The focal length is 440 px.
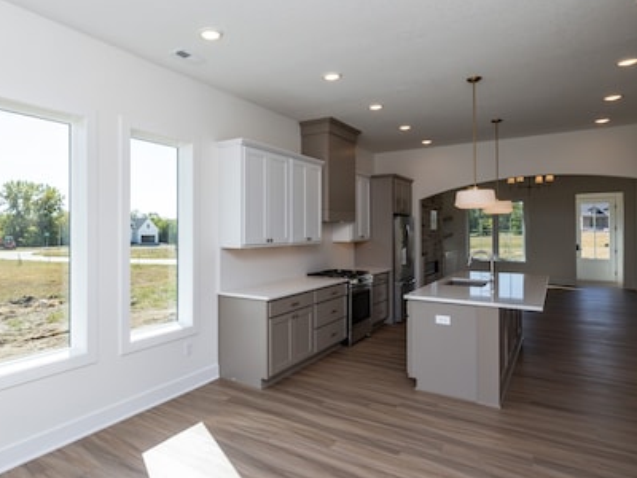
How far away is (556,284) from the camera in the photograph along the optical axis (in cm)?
1204

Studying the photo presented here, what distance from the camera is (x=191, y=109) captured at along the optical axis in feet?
12.8

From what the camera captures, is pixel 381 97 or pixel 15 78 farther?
pixel 381 97

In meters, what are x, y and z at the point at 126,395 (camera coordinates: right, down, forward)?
(-1.49, 1.22, 3.22)

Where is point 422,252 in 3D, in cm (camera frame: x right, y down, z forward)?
(168, 24, 793)

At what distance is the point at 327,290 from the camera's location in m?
5.02

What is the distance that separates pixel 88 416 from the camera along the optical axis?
114 inches

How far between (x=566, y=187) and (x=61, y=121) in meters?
11.9

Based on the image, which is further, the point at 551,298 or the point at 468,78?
the point at 551,298

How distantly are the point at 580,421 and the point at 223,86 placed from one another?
401 cm

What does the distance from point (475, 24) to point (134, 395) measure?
3.63 meters

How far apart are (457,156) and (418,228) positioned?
49.6 inches

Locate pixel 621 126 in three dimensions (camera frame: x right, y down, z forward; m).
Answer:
(3.80, -1.44, 6.51)

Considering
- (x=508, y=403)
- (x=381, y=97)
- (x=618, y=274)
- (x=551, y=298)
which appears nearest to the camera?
(x=508, y=403)

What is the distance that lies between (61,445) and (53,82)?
2.42 m

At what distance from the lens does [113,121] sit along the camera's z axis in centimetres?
312

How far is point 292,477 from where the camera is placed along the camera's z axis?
8.46ft

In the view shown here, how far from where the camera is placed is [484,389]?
12.7 feet

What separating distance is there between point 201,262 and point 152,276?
51 cm

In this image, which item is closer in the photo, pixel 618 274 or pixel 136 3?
pixel 136 3

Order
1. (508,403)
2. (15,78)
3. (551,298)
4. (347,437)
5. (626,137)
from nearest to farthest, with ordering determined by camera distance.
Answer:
(15,78)
(347,437)
(508,403)
(626,137)
(551,298)

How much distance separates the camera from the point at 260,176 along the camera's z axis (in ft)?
14.3

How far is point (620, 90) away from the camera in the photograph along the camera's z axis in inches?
192
